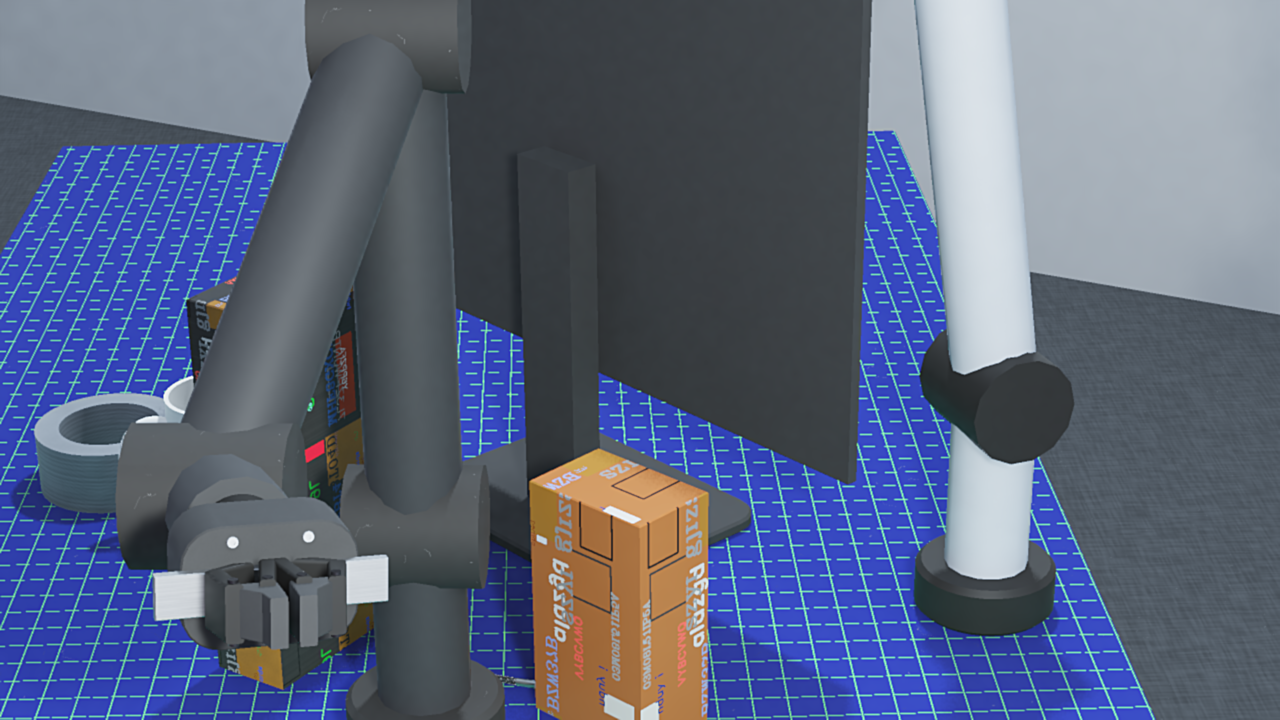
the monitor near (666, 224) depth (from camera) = 1.61 metres
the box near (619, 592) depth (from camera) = 1.43 metres
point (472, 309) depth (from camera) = 1.81 metres
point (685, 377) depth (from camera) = 1.64 metres
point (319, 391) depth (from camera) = 1.51 metres
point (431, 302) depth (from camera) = 1.34 metres
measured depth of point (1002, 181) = 1.48 metres
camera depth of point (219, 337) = 1.21 metres
